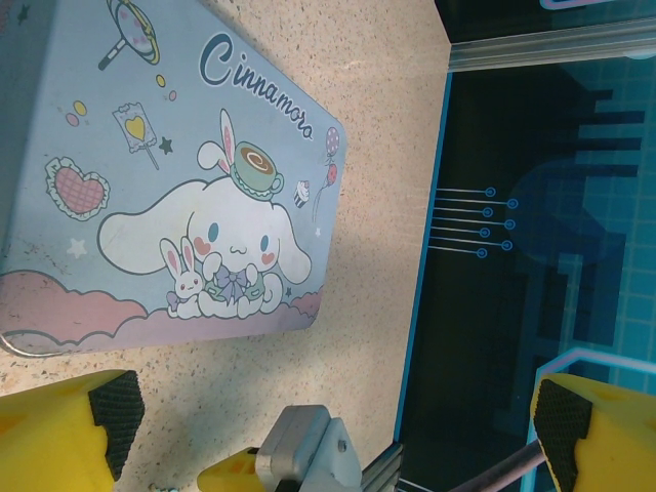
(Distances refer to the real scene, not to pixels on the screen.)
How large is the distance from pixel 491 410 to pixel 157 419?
59.9 centimetres

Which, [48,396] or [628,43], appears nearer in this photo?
[48,396]

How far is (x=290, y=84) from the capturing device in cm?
19.9

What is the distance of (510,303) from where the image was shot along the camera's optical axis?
0.678m

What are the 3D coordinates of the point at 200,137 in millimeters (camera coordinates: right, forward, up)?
(-49, 154, 42)

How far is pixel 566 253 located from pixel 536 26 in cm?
38.3

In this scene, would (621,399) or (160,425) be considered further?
(160,425)

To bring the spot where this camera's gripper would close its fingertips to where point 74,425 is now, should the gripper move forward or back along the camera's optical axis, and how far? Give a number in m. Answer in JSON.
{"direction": "back", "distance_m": 0.021}

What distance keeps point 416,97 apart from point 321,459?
20.85 inches

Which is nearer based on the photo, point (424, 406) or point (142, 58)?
point (142, 58)

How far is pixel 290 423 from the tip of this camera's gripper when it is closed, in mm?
122

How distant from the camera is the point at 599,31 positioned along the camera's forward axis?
63.6cm

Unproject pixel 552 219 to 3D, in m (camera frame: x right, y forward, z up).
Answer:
(0.377, 0.663, 0.043)

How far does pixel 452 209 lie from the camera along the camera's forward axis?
0.746 metres

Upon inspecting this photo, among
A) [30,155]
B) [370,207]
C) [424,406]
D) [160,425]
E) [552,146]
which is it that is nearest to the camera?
[30,155]

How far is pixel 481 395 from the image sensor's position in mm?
682

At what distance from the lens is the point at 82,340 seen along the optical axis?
12.3cm

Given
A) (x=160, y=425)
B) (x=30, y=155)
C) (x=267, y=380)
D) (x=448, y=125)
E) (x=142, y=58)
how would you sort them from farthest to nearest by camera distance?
(x=448, y=125) → (x=267, y=380) → (x=160, y=425) → (x=142, y=58) → (x=30, y=155)

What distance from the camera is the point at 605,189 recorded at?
63.3 cm

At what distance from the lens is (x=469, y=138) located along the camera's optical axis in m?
0.747

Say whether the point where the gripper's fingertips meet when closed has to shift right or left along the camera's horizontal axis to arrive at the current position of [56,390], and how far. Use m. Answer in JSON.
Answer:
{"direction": "left", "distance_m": 0.056}

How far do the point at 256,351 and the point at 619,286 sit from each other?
0.582 meters

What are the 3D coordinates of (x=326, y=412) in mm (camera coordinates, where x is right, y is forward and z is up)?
(-1, 205, -86)

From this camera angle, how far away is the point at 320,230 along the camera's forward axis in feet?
0.792

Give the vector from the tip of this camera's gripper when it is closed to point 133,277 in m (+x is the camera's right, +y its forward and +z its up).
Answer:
(-0.068, 0.044, 0.023)

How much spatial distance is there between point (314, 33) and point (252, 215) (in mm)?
231

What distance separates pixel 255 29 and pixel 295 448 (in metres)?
0.267
